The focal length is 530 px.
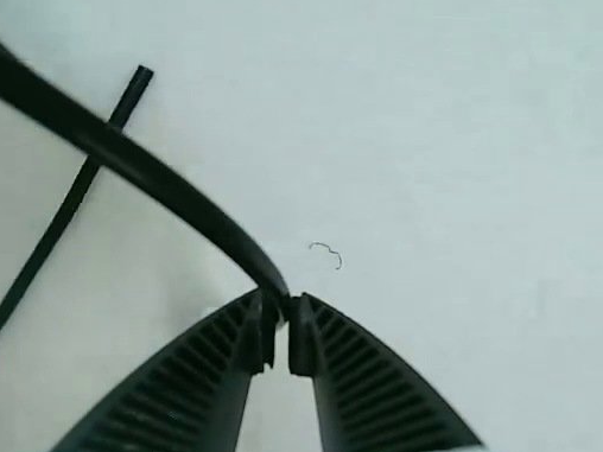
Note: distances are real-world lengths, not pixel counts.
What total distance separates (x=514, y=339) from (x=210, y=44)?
153mm

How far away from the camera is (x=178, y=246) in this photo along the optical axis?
0.195 metres

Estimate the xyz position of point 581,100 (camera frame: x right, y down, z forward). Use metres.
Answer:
(0.094, -0.042, 0.181)

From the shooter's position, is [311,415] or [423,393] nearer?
[423,393]

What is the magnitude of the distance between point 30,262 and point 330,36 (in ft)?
0.438

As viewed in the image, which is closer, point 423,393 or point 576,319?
point 423,393

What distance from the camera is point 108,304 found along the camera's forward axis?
20.1 cm

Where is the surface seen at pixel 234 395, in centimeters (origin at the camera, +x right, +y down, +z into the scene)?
(-1.3, 3.4, 10.7)

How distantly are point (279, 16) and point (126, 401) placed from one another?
0.434 ft

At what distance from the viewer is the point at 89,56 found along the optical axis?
180 mm

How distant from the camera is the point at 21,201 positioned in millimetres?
192

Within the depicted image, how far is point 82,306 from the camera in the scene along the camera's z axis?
20.1cm

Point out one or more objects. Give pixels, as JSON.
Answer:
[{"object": "thick black cable", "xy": [100, 134]}, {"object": "thin black cord", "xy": [132, 89]}]

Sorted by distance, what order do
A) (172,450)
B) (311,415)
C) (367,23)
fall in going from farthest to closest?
1. (311,415)
2. (367,23)
3. (172,450)

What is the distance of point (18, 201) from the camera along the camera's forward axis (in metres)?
0.192

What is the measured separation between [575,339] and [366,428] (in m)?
0.148

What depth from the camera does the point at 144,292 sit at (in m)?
0.199

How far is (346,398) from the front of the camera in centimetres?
9.6
